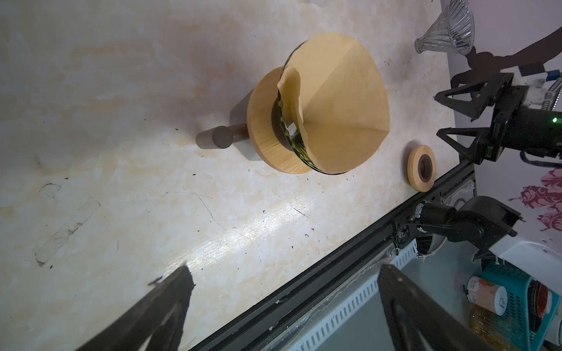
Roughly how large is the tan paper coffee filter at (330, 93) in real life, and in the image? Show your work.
Real span ≈ 9.2 cm
Opposite edges: (300, 47), (372, 155)
Apparent span = √((372 − 300)² + (155 − 47)²) = 130 px
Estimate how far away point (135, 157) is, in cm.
22.1
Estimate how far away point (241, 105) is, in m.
0.276
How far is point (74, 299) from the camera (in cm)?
20.1
